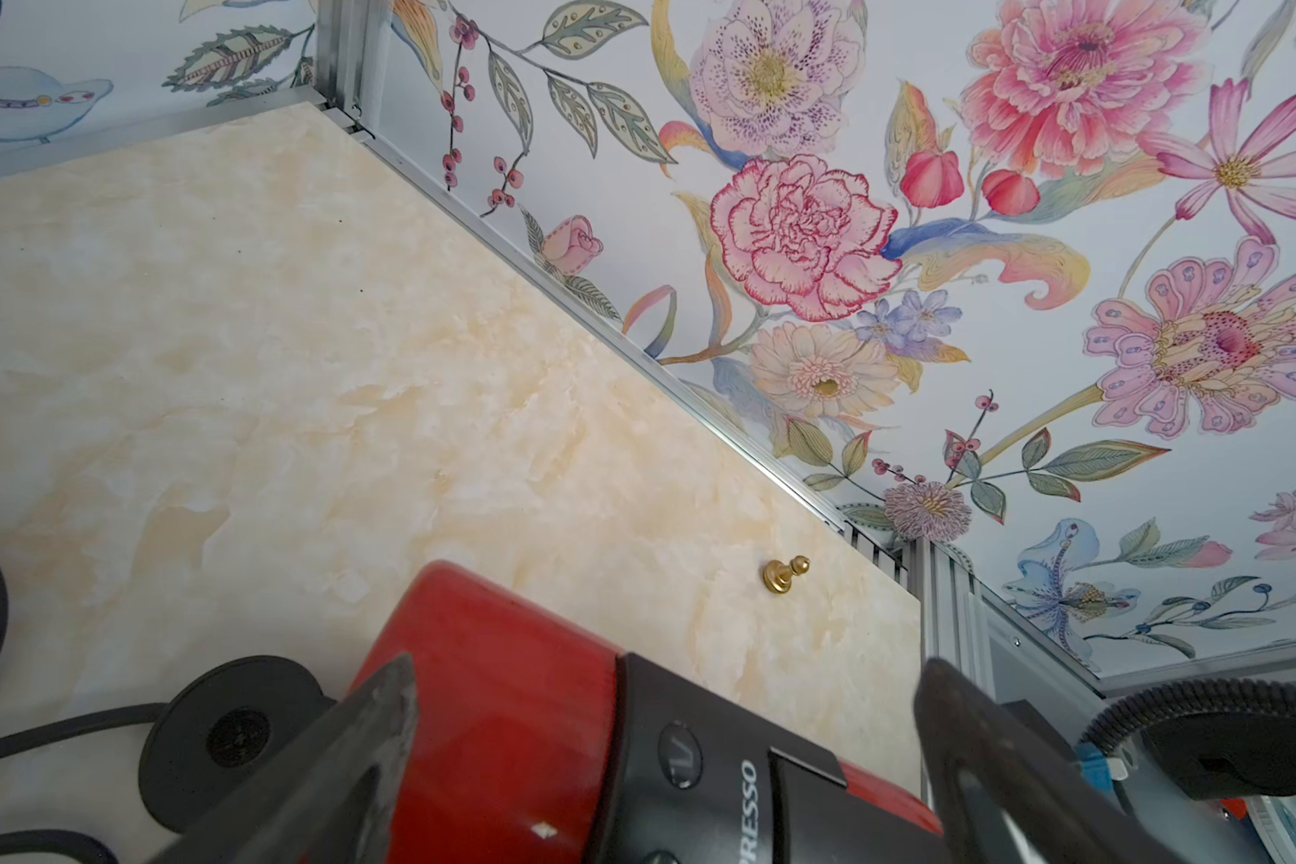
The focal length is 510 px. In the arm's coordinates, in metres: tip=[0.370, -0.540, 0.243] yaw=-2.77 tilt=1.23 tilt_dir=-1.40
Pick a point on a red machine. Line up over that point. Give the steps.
Red machine: at (576, 760)
Going straight down, the gripper lands at: (595, 724)
Gap right in the picture ~ -0.004 m
Gap up in the picture ~ -0.007 m
Picture right, in the arm's axes = (cos(yaw), sin(yaw)) = (cos(-2.77), sin(-2.77)) = (-0.932, -0.363)
Picture up, in the arm's axes = (-sin(yaw), cos(yaw)) = (0.363, -0.932)
Move = gap right * picture right + gap up * picture up = -0.004 * (-0.932, -0.363) + (-0.007) * (0.363, -0.932) = (0.001, 0.008) m
Goal = tip + move = (0.370, -0.540) + (0.001, 0.008) = (0.371, -0.532) m
Length of the move = sqrt(0.001**2 + 0.008**2) = 0.008 m
Lined up before the move (within 0.02 m)? 0.008 < 0.02, so yes
